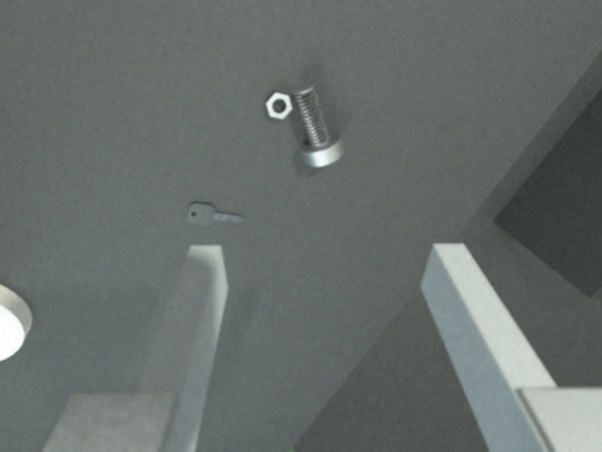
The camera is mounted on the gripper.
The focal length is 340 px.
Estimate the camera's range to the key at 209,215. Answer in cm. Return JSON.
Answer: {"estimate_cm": 27.8}
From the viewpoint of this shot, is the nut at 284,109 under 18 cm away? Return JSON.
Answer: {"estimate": false}
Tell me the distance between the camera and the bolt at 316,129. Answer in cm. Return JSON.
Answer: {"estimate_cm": 24.0}
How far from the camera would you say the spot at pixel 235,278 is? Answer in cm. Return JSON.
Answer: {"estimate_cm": 32.6}
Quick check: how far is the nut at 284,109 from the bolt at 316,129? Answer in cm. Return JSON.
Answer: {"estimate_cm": 2.7}
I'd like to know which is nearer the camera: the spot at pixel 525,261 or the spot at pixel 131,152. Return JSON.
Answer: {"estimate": "spot at pixel 131,152"}
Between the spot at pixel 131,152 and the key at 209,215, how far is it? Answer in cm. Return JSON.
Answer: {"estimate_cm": 7.4}
